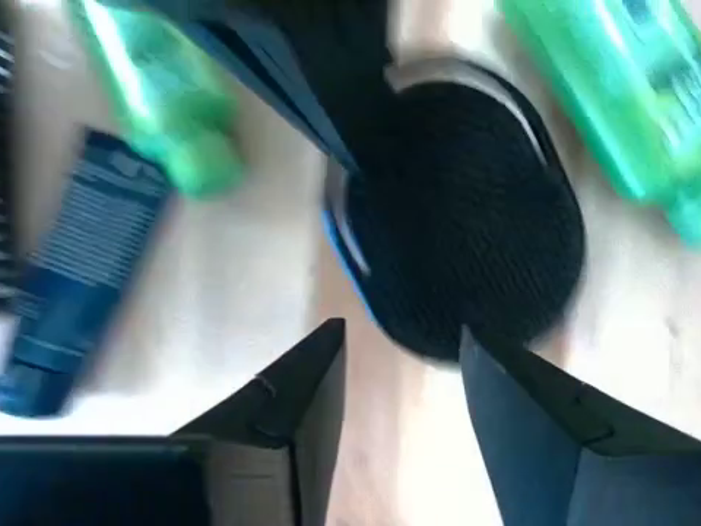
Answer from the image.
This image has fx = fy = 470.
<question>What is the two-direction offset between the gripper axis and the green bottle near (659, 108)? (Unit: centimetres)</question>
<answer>right by 6.8 centimetres, then up by 5.2 centimetres</answer>
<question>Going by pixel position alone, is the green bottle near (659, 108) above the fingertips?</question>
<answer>yes</answer>
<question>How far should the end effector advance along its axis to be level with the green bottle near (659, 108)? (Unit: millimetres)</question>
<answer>roughly 37 millimetres</answer>
